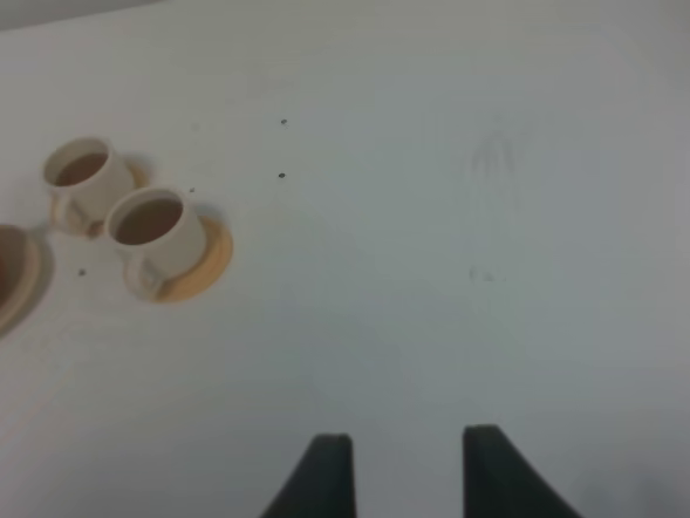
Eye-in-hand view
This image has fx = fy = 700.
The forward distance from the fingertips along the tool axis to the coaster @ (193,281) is 34 cm.
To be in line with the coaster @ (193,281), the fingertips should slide 12 cm to the left.
